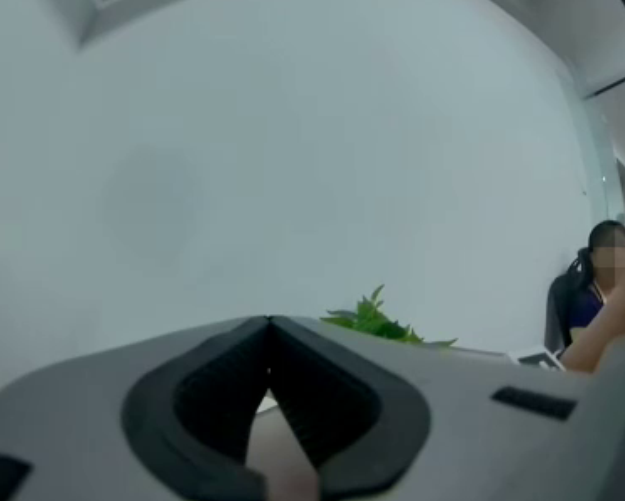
Prompt: what is distance of the surface at (318, 227) to the camera
Tell me briefly.
Response: The depth is 0.513 m.

Prompt: The surface at (296, 259) is how far from the surface at (224, 140)? Tell me briefly.
Response: Roughly 0.279 m in a straight line.

Prompt: How much distance separates the camera from the surface at (461, 12)? Tell me briefly.
Response: I'd say 0.784 m.

Prompt: How far does the surface at (84, 39) lie from the point of view of this shot? Tell me briefly.
Response: Depth: 0.314 m.

